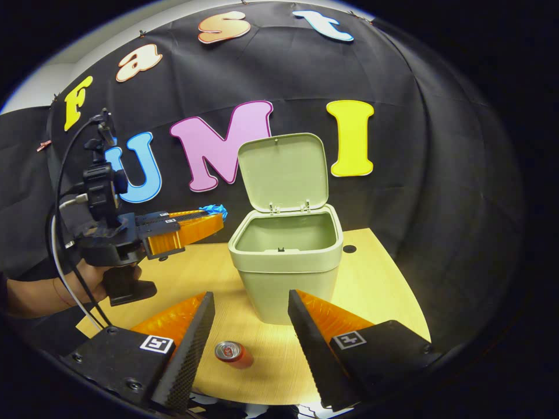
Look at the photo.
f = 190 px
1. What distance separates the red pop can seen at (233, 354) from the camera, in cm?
22.3 cm or so.
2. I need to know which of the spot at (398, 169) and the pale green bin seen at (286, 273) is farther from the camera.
It's the spot at (398, 169).
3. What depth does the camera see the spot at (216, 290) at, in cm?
Around 53.0 cm.
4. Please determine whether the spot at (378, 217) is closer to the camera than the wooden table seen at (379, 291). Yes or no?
no
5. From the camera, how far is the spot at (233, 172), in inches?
Roughly 23.6 in.
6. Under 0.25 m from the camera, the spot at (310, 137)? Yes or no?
no
